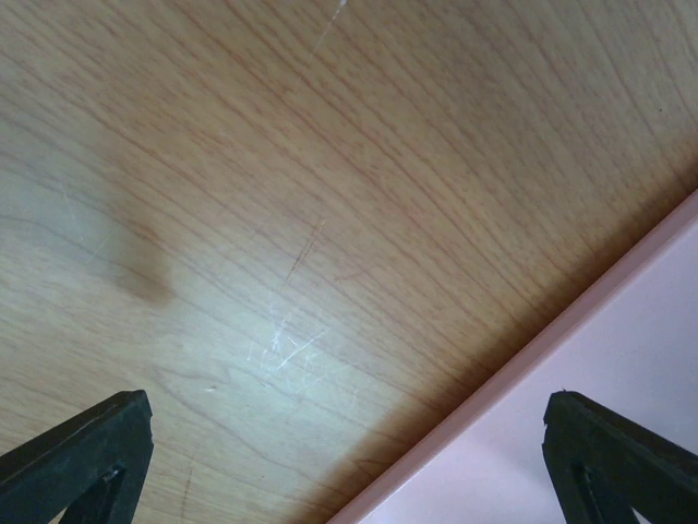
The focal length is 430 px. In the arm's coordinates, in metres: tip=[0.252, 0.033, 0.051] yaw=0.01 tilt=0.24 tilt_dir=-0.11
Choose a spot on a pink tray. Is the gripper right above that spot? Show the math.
Pink tray: pixel (622, 348)
Going straight down, the gripper lands at: (317, 322)
Gap right in the image ~ 0.118 m
Gap up in the image ~ -0.030 m
Image right, in the arm's axes = (cos(yaw), sin(yaw)) = (cos(0.01), sin(0.01)) = (1.000, 0.010)
Image up, in the arm's axes = (-sin(yaw), cos(yaw)) = (-0.010, 1.000)
Move = gap right * image right + gap up * image up = 0.118 * (1.000, 0.010) + (-0.030) * (-0.010, 1.000) = (0.118, -0.029) m
Goal = tip + move = (0.252, 0.033) + (0.118, -0.029) = (0.370, 0.004) m
Distance to move = sqrt(0.118**2 + (-0.029)**2) = 0.122 m
Lined up (within 0.02 m)? 0.122 >= 0.02, so no
